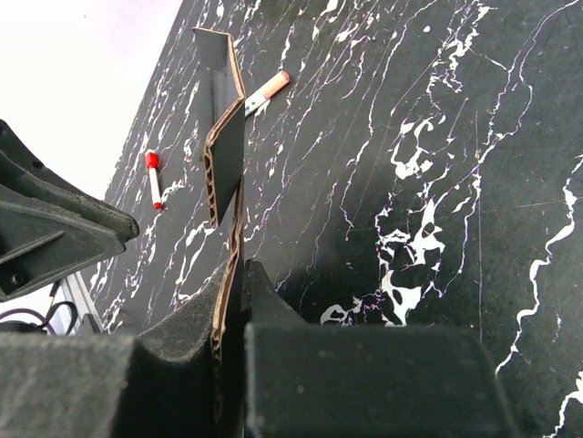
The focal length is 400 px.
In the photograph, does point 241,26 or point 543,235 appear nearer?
point 543,235

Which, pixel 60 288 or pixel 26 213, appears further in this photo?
pixel 60 288

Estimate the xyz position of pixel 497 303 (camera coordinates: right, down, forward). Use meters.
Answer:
(0.101, 0.042, 0.201)

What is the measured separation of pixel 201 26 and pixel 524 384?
58.9cm

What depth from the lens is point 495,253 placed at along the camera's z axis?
20.9 cm

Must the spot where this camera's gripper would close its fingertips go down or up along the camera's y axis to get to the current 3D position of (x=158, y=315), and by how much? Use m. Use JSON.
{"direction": "down", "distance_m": 0.088}

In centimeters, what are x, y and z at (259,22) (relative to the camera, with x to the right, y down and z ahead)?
(-3.8, -22.7, 45.7)

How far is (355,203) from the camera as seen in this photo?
11.05 inches

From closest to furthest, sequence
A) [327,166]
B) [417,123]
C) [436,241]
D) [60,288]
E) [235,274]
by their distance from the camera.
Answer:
[235,274] < [436,241] < [417,123] < [327,166] < [60,288]

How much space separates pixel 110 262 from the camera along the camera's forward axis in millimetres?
576

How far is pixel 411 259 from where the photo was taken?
24.0 centimetres

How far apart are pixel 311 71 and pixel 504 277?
0.241m

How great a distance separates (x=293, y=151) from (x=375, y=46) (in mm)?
104

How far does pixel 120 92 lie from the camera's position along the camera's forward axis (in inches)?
27.04

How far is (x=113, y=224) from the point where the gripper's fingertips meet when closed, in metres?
0.122

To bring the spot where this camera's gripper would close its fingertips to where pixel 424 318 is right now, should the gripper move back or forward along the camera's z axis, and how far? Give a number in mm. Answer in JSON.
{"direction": "forward", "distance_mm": 75}

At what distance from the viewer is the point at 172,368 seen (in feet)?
0.144

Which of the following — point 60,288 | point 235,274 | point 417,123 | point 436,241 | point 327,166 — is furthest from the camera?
point 60,288

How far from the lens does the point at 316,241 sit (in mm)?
296

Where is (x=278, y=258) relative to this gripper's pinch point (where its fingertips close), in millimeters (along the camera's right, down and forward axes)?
(8, 13, 172)

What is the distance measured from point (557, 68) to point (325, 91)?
0.168m

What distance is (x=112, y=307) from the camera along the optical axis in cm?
52.4

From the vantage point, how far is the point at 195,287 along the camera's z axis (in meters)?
0.393

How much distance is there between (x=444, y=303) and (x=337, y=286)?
0.240ft

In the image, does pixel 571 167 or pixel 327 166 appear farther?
pixel 327 166

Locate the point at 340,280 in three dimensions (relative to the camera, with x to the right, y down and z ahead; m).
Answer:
(0.032, 0.042, 0.271)

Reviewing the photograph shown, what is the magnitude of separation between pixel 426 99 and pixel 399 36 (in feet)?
0.215
